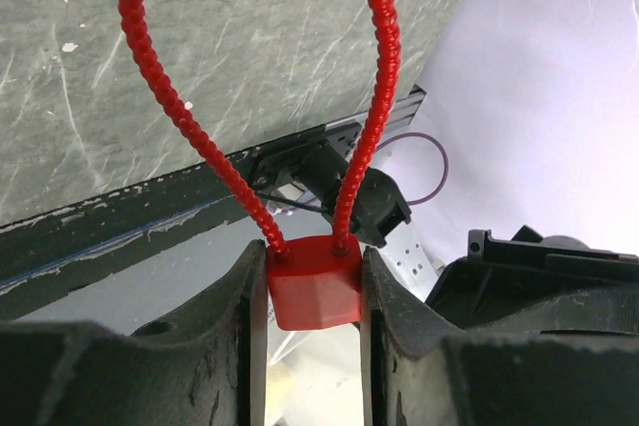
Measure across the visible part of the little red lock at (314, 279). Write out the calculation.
Real size ≈ 3.2 cm
Opposite edges: (312, 236), (317, 328)
Size in pixels = √((317 − 312)² + (328 − 236)²) = 92 px
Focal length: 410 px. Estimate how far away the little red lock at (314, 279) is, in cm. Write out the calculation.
Depth = focal length × real size / size in pixels = 410 × 3.2 / 92 = 14.3 cm
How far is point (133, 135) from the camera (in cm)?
32.2
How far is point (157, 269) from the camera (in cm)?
47.8
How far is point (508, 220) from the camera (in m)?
0.713
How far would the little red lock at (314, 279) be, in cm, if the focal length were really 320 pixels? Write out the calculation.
Depth = focal length × real size / size in pixels = 320 × 3.2 / 92 = 11.1 cm
